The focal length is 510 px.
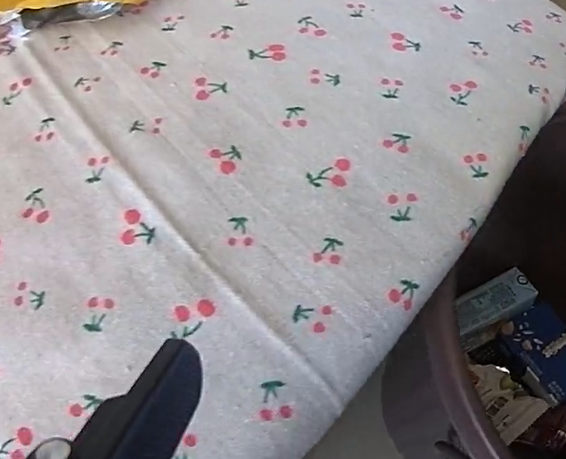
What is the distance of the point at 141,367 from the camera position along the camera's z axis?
157 mm

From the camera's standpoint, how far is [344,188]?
0.627 feet

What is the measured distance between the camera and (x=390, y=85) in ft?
0.721

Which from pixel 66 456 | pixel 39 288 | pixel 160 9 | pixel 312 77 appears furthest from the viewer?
pixel 160 9

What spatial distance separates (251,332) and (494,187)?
114 mm

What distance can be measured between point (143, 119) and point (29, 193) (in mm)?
58

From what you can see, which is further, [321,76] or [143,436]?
[321,76]

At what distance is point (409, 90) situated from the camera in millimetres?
218

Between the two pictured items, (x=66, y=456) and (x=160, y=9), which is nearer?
(x=66, y=456)

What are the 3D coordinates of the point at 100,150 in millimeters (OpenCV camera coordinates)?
(-77, -31, 200)

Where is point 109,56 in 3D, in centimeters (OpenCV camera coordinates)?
(-8.9, -8.3, 23.1)

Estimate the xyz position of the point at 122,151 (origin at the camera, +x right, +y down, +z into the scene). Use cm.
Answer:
(-6.7, -3.1, 20.0)

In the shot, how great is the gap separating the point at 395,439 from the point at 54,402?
0.348m

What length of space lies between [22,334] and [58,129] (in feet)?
0.303

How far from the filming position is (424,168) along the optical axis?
196mm

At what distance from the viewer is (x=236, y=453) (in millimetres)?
143

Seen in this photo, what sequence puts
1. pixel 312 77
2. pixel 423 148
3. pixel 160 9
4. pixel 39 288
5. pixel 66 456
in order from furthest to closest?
pixel 160 9
pixel 312 77
pixel 423 148
pixel 39 288
pixel 66 456

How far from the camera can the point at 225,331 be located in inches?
6.40

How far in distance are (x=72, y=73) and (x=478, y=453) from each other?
0.248 metres

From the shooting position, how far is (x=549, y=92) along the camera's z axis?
0.714 feet

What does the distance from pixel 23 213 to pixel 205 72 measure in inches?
4.01

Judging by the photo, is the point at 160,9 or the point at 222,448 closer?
the point at 222,448

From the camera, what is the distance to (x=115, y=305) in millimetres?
166
